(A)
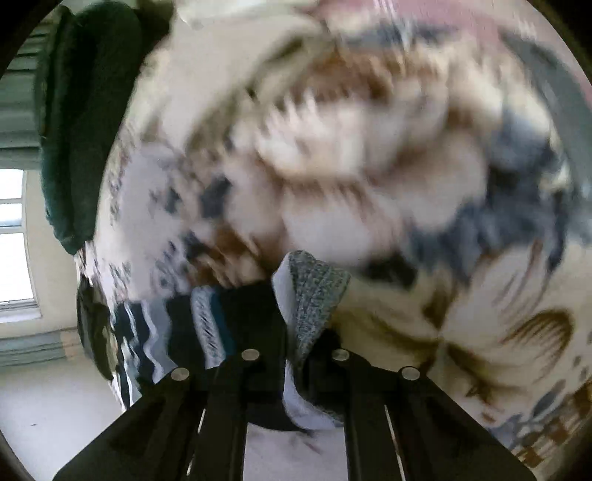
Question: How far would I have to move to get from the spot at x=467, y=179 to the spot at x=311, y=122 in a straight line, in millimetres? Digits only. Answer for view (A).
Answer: 106

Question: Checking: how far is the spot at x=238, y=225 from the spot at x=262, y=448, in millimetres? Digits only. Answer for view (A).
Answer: 224

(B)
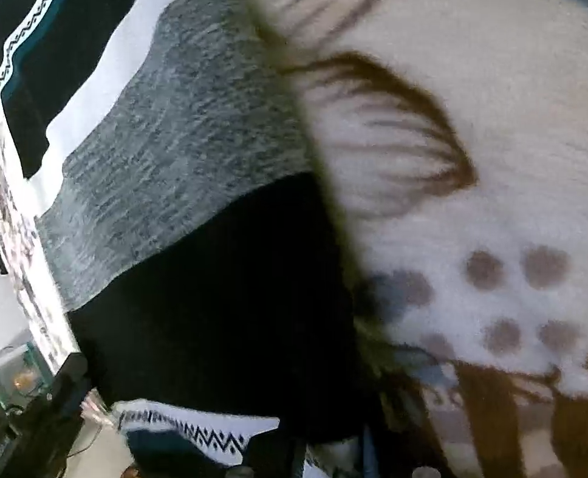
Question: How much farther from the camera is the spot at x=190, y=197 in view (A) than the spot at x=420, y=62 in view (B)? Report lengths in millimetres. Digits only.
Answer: 140

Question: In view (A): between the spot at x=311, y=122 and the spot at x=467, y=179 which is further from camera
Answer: spot at x=311, y=122

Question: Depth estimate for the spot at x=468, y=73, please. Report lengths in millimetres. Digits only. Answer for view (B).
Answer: 72

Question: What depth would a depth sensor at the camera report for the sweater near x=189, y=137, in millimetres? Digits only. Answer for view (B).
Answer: 129

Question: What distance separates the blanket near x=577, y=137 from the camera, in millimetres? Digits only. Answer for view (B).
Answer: 60

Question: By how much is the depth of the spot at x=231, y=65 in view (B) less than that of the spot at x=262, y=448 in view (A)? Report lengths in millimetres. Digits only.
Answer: 59

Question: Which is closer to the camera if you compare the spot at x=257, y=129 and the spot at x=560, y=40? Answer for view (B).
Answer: spot at x=560, y=40

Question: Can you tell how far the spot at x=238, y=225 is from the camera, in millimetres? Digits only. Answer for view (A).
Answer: 182

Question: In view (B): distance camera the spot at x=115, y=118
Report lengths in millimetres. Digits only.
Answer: 163

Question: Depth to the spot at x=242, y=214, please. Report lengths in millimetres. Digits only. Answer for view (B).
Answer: 122

